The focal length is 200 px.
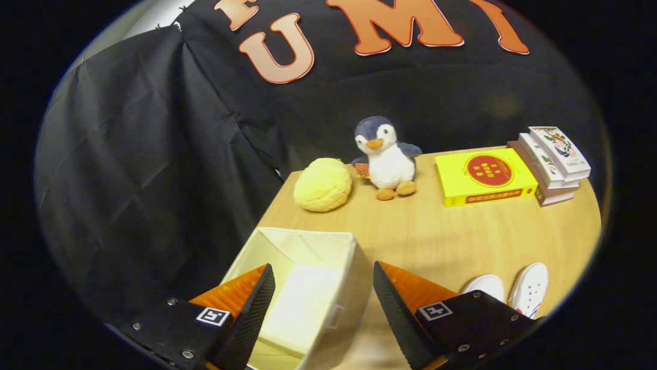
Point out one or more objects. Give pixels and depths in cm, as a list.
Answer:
- worktop [441, 232]: 37.0 cm
- open fabric storage box [344, 275]: 21.6 cm

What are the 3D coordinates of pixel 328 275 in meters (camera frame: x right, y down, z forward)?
(0.002, 0.224, 0.391)

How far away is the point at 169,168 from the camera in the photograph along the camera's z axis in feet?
2.26

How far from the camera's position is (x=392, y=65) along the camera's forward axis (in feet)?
1.68

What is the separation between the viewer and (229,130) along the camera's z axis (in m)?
0.89

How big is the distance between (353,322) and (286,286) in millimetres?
204

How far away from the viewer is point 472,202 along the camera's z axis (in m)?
0.38

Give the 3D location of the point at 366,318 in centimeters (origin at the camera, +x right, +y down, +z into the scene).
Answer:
(7.2, 27.7, 27.8)

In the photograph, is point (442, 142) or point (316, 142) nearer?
point (442, 142)

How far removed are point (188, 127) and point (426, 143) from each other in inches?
41.93

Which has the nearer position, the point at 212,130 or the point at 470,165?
the point at 470,165

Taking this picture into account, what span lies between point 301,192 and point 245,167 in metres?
0.58

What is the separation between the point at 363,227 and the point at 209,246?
32.42 inches

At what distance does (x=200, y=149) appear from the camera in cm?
81.8

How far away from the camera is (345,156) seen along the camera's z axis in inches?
35.81

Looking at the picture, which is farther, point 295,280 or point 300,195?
point 300,195

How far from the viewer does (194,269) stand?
74.1 cm

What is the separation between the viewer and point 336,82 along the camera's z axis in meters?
0.64
